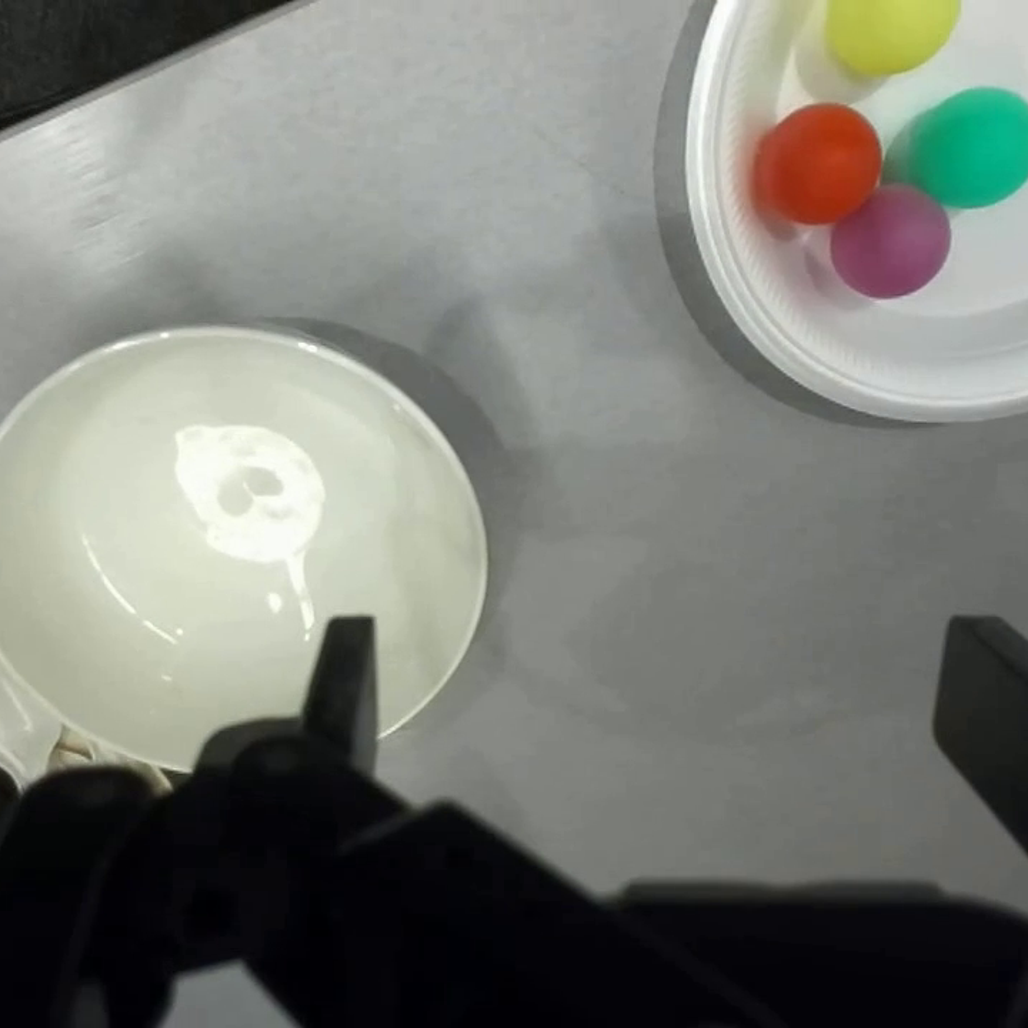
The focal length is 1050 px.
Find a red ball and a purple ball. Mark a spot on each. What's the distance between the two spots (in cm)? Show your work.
Red ball: at (818, 166), depth ≈ 34.2 cm
Purple ball: at (887, 247), depth ≈ 35.5 cm
Difference in the image plane ≈ 3.6 cm
Depth difference = 35.5 − 34.2 = 1.3 cm
Total distance = √(difference in the image plane² + depth difference²) = √(3.6² + 1.3²) = 3.8 cm
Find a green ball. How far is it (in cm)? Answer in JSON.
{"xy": [970, 147], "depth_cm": 34.5}
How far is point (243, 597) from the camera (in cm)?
42.8
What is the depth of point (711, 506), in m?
0.443
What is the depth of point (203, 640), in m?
0.428
